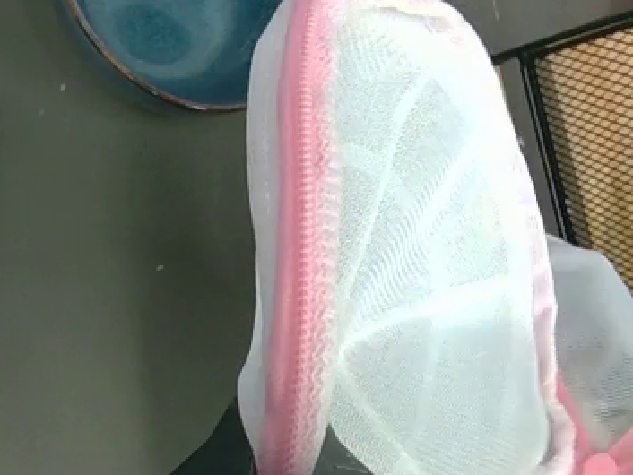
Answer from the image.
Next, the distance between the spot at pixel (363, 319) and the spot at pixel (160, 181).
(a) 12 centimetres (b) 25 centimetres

(b) 25 centimetres

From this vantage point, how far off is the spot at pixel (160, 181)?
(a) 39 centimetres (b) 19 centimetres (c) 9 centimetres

(a) 39 centimetres

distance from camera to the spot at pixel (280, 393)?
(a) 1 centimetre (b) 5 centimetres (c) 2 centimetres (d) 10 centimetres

(d) 10 centimetres

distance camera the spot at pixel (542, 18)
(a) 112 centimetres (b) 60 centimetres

(b) 60 centimetres

